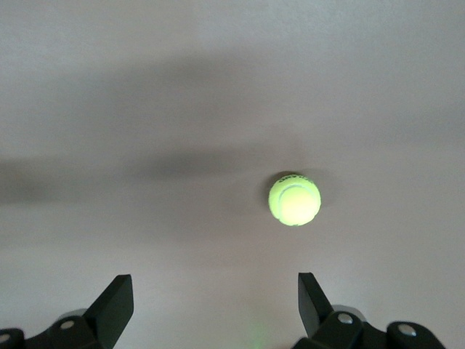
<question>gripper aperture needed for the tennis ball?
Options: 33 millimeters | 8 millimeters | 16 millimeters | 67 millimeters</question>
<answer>67 millimeters</answer>
